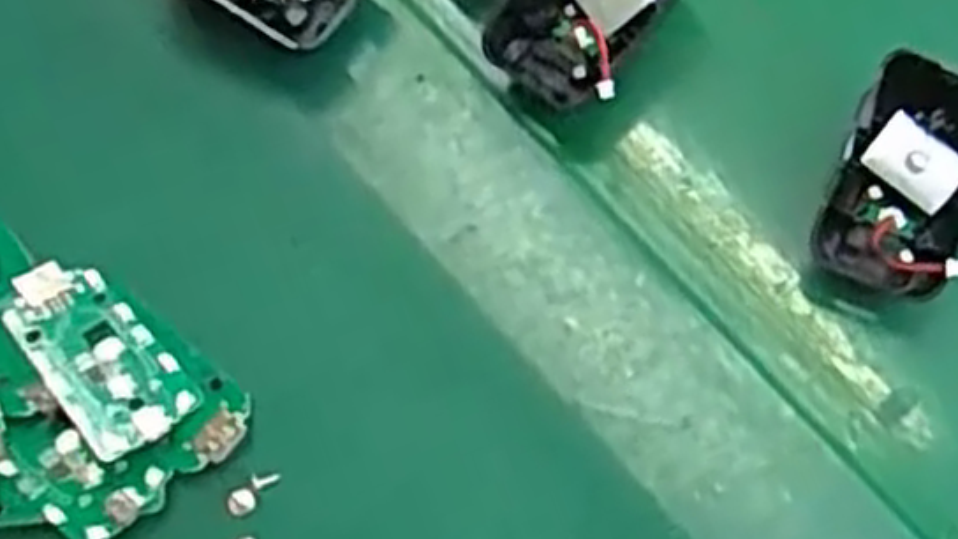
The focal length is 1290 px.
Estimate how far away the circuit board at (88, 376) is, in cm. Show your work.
Edges: (32, 269), (162, 443)
Real size ≈ 6.4 cm
Apparent size = √((162 - 32)² + (443 - 269)²) = 217 px
Depth = focal length · real size / apparent size = 1290 · 6.4 / 217 = 38.0 cm
